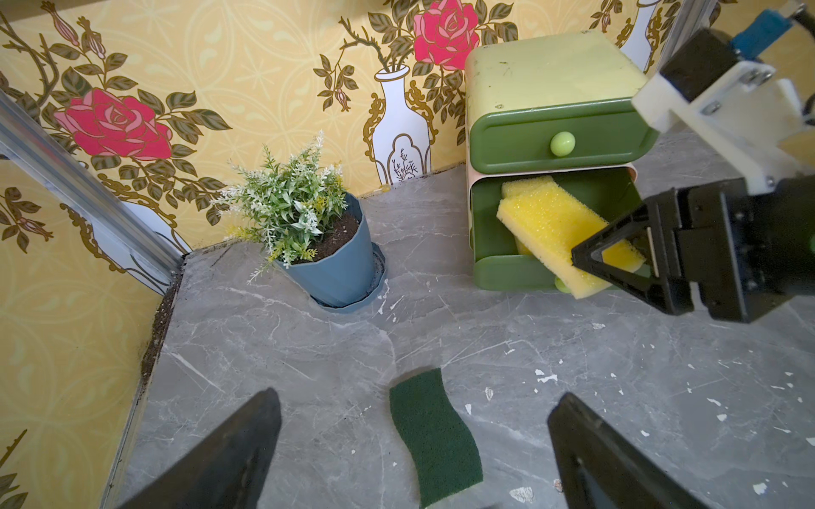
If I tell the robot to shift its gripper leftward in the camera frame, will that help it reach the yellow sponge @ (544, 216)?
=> No.
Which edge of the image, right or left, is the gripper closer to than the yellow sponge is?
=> Left.
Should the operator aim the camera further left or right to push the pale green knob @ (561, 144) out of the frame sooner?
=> Left.
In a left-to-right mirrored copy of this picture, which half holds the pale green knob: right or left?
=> Left.
